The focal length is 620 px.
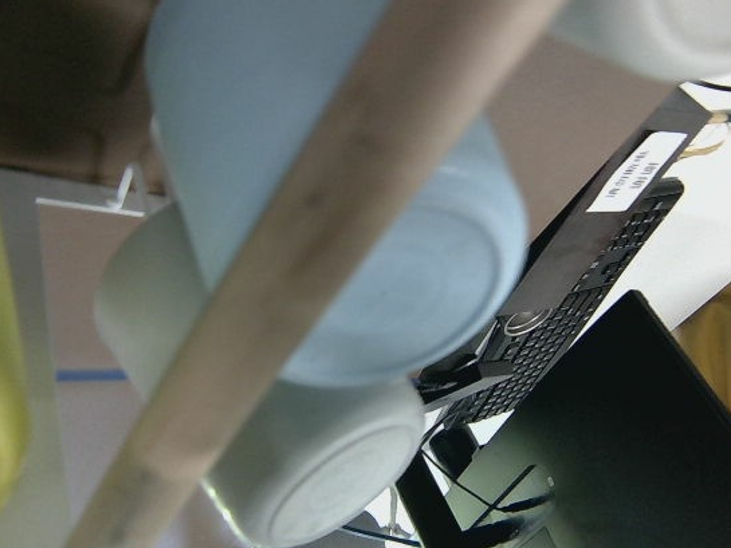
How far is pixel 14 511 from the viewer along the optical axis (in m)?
0.153

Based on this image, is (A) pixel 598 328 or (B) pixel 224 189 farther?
(A) pixel 598 328

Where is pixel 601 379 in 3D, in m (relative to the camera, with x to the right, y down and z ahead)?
(0.192, 0.086, 0.500)

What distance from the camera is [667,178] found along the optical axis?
640 millimetres

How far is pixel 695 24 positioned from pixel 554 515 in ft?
1.789

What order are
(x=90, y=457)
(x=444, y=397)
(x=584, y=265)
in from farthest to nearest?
(x=444, y=397) → (x=584, y=265) → (x=90, y=457)

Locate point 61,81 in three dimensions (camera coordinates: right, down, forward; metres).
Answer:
(-0.106, -0.067, 0.219)

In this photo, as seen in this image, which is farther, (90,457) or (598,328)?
(598,328)

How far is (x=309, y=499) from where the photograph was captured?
6.02 inches

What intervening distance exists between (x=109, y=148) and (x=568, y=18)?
20.6 cm

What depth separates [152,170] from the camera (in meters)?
0.260

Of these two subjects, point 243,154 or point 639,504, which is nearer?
point 243,154

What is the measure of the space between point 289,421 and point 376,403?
0.021 m

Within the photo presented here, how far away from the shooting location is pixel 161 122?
138 millimetres

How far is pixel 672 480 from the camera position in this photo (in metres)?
0.447

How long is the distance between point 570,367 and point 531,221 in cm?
17.9

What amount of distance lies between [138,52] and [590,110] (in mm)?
241

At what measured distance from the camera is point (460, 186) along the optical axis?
0.097 meters

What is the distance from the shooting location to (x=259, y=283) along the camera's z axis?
0.070 m

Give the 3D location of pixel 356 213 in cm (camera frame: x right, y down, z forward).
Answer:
(-0.1, -0.6, 6.4)

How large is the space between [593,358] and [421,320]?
17.04 inches

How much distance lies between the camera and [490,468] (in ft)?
2.053

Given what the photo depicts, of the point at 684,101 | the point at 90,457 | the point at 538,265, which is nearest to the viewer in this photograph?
the point at 90,457
